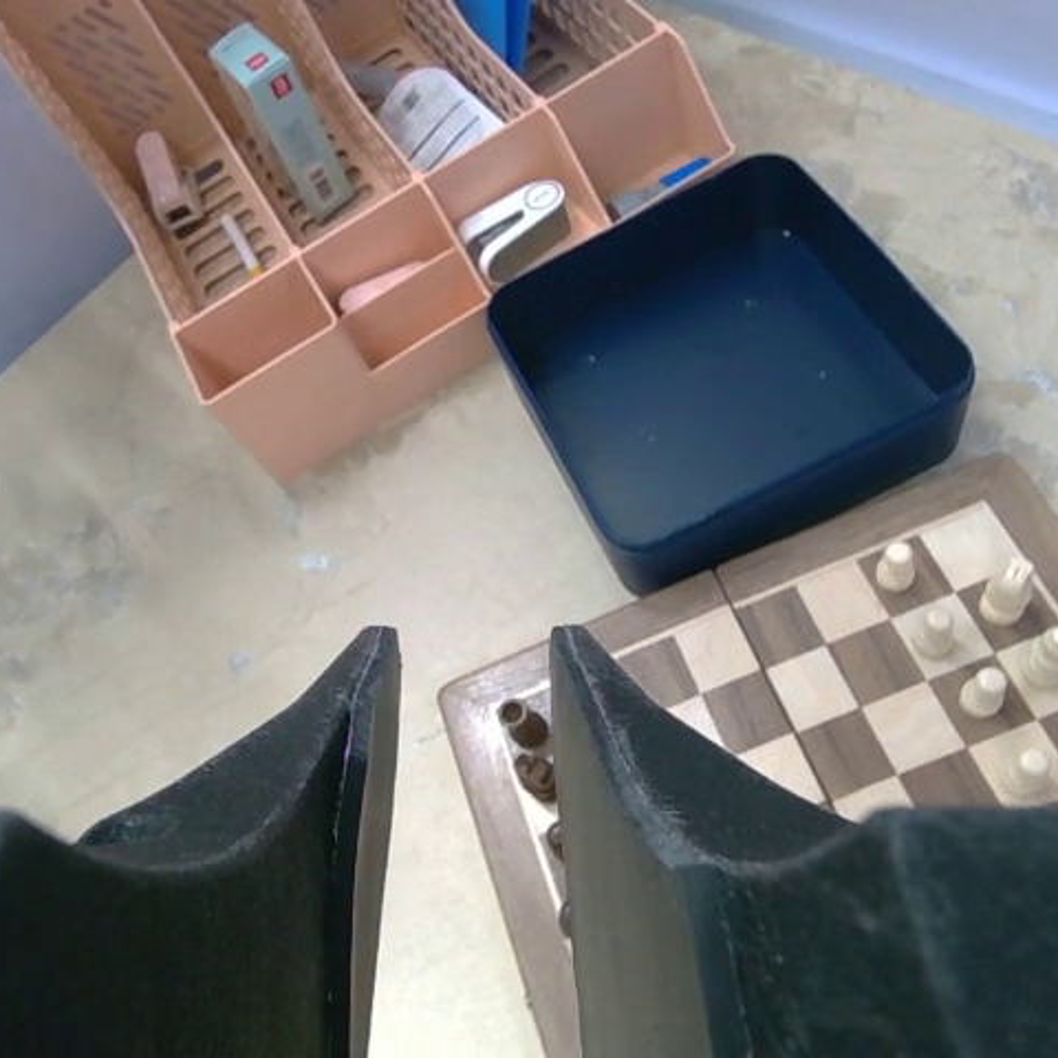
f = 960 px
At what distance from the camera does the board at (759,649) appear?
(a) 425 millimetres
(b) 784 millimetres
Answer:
a
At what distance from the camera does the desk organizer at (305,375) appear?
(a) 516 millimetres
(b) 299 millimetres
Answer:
a
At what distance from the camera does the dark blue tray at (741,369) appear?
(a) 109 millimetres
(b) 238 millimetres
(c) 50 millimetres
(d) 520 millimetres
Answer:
d
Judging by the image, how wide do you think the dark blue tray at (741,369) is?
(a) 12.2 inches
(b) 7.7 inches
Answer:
b
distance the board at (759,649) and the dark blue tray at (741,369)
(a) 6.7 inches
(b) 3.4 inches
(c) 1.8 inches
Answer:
a
